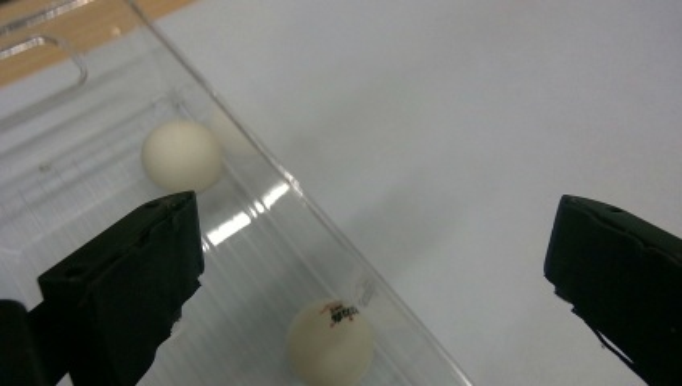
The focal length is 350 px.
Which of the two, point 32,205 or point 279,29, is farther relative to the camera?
point 279,29

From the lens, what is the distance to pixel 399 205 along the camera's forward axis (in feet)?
0.71

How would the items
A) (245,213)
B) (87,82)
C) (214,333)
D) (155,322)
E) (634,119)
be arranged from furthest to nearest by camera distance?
1. (634,119)
2. (87,82)
3. (245,213)
4. (214,333)
5. (155,322)

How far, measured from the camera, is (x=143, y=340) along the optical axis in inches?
2.62

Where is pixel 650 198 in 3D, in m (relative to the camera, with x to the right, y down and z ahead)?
(0.211, 0.004, 0.237)

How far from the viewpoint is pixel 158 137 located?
0.692 feet

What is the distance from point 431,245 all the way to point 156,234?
168mm

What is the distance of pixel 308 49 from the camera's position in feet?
0.83

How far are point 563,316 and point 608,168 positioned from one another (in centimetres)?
11.4

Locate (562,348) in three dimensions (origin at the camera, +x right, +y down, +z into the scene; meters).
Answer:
(0.124, 0.087, 0.195)

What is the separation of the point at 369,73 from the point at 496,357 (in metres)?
0.20

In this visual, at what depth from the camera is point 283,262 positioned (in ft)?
0.65

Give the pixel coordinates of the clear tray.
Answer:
[266, 197]

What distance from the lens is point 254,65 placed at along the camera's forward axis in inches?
9.63

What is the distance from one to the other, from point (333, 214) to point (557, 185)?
15.3 centimetres

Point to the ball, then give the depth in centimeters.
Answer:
[330,340], 14.4 centimeters

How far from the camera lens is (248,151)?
220 mm

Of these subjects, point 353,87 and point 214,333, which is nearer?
point 214,333

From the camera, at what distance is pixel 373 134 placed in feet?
0.77
